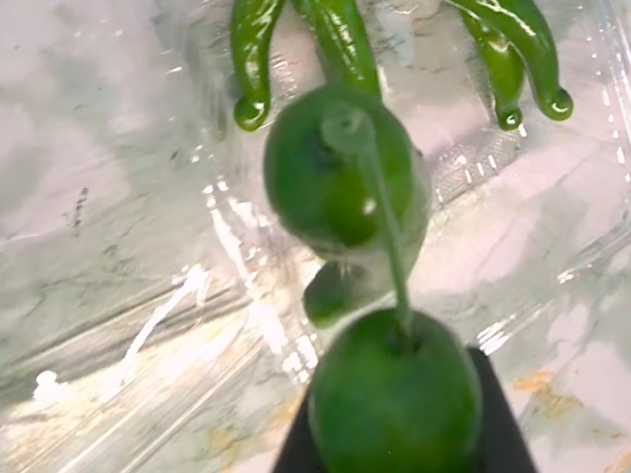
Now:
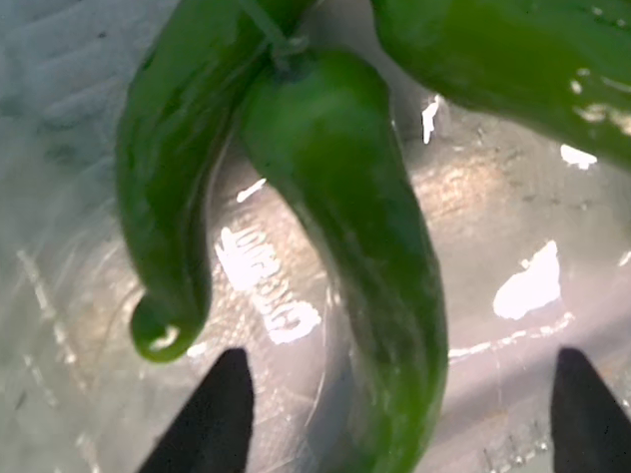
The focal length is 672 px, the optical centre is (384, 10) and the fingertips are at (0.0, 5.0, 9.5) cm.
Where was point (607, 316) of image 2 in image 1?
[467, 131]
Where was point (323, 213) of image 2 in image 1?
[323, 25]
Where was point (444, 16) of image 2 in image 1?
out of view
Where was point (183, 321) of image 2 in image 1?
[261, 107]
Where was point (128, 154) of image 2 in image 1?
[238, 18]
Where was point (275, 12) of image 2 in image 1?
out of view
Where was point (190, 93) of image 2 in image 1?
out of view
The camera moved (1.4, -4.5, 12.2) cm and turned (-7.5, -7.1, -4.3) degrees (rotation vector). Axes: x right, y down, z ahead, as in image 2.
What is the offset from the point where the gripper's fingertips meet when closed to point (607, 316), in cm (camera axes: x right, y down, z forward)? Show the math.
Same point in image 1: (467, 131)
Lens distortion: small
With the camera's turn undone = (467, 131) rotated by (7.5, 7.1, 4.3) degrees = (545, 52)
Shift in y = 52 - 316 = -264 px
Pixels from centre = 52 - 10 = 42 px
Depth = (focal length × move down - pixels from centre × move ahead) / shift = (672 × (-4.5) - 42 × 12.2) / (-264) = (-3024 - 512.4) / (-264) = -3536.4 / (-264) = 13.4 cm
Right of the camera ≈ 4.4 cm
Down from the camera ≈ 5.7 cm
From the fingertips = (right, down, depth) - fingertips = (4.4, 5.7, 13.4) - (0.0, 5.0, 9.5) = (4.4, 0.7, 3.9) cm
Between the fingers? no
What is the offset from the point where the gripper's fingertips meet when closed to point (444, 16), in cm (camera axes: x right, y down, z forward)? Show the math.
Same point in image 1: out of view, so can't triangulate
Estimated depth ≈ 8.6 cm
Right of the camera = (x - centre x) × depth / focal length = (444 - 384) × 8.6 / 672 = 0.8 cm
Down from the camera = (y - centre y) × depth / focal length = (16 - 10) × 8.6 / 672 = 0.1 cm
From the fingertips = (right, down, depth) - fingertips = (0.8, 0.1, 8.6) - (0.0, 5.0, 9.5) = (0.8, -4.9, -0.9) cm
Between the fingers? no
